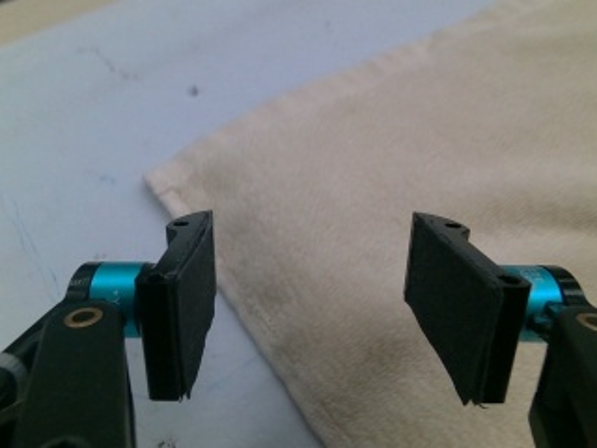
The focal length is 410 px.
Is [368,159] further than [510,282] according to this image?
Yes

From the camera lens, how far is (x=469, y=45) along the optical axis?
0.209m

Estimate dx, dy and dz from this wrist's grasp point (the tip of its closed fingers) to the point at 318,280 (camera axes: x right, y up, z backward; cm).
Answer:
(0.4, -1.2, -2.3)

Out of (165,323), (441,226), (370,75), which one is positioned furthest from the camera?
(370,75)

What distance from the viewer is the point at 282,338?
12.6 centimetres

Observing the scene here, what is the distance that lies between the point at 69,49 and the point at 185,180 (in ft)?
0.358

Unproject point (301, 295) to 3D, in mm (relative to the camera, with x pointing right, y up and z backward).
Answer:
(1, -24, -134)

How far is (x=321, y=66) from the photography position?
0.197m

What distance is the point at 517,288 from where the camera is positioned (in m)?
0.071

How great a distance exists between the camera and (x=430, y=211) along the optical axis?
154 mm

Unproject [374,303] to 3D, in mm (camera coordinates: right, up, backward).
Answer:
(24, -26, -134)

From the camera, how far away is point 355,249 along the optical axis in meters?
0.144

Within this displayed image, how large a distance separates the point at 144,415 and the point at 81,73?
0.160m

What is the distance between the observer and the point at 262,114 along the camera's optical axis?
0.177 metres

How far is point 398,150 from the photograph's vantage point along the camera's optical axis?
0.558 ft

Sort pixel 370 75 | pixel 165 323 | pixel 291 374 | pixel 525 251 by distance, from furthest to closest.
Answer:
pixel 370 75, pixel 525 251, pixel 291 374, pixel 165 323

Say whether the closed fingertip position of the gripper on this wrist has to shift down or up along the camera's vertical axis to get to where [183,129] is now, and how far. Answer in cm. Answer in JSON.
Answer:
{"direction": "up", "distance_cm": 4.8}

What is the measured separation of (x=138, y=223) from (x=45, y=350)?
0.092m

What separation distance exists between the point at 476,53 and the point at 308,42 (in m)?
0.084

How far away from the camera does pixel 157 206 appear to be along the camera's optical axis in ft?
0.491

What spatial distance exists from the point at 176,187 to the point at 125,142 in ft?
0.112

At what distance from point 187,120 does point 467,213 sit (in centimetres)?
12.0

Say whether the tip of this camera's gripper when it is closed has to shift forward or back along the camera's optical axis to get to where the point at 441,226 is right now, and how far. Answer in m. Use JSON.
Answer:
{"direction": "back", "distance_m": 0.018}

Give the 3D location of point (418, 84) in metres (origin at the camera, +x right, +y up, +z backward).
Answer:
(0.056, 0.065, -0.192)

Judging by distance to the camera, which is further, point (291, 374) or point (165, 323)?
point (291, 374)

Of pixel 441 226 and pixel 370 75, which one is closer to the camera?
pixel 441 226

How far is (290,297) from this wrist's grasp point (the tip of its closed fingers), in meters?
0.026
